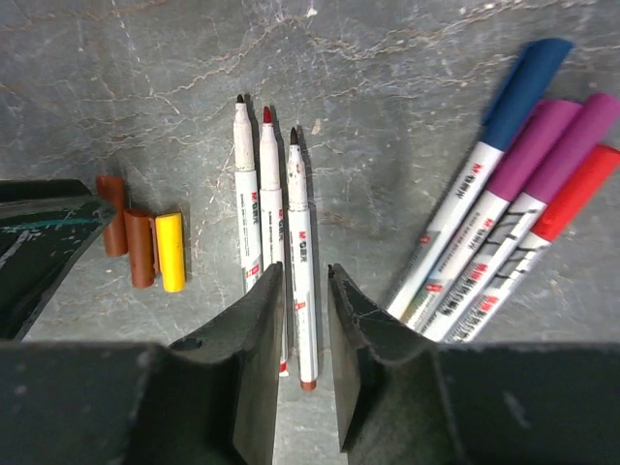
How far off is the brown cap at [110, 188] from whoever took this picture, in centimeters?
Seen from the camera, the brown cap at [110, 188] lies at a depth of 18.1 centimeters.

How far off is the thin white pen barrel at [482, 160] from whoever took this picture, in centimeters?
Seen from the camera, the thin white pen barrel at [482, 160] lies at a depth of 14.8 centimeters.

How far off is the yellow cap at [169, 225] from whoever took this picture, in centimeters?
Seen from the camera, the yellow cap at [169, 225] lies at a depth of 18.4 centimeters.

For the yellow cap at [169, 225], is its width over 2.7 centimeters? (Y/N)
N

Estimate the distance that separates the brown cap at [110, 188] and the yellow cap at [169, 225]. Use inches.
A straight line from the brown cap at [110, 188] to the yellow cap at [169, 225] would be 1.3 inches long.

